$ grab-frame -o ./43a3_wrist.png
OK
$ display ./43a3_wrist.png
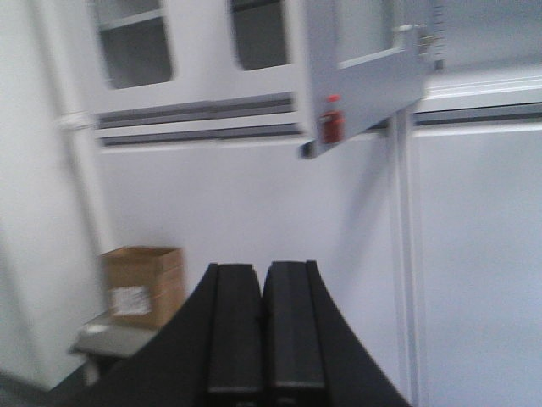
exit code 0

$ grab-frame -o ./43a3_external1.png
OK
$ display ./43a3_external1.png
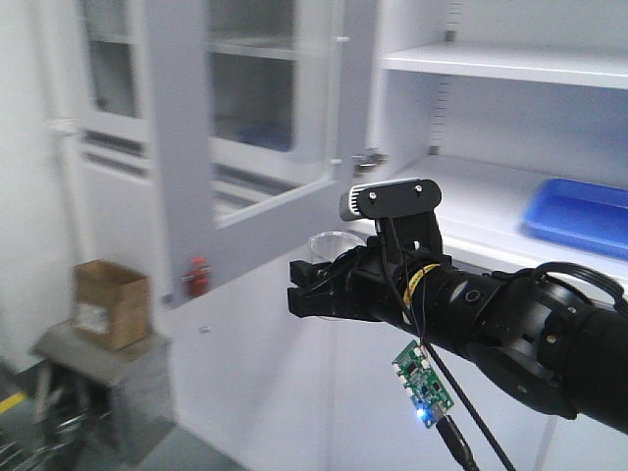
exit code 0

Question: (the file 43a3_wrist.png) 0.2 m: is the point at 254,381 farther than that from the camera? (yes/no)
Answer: no

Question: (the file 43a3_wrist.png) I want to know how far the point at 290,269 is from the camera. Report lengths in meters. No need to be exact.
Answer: around 0.1 m

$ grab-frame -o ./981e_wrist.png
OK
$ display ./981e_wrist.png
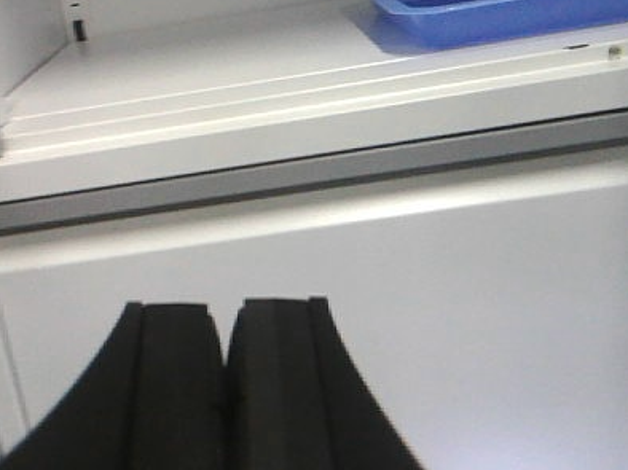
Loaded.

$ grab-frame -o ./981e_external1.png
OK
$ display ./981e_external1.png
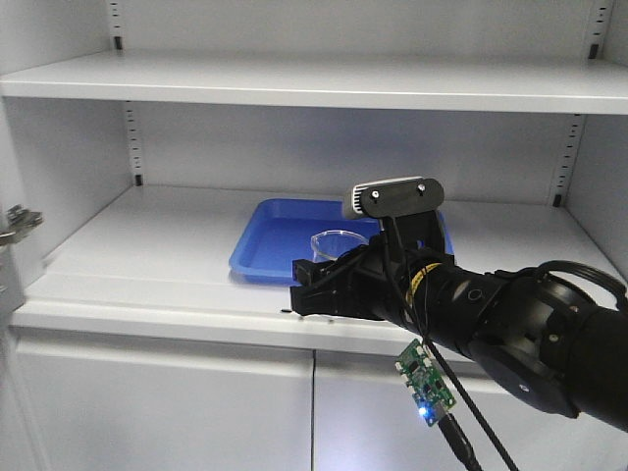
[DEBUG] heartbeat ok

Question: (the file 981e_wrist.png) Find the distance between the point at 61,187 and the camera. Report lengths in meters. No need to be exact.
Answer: around 0.5 m

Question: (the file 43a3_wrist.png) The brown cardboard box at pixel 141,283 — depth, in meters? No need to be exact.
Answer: around 1.2 m

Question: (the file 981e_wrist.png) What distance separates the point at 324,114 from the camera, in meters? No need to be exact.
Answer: around 0.5 m

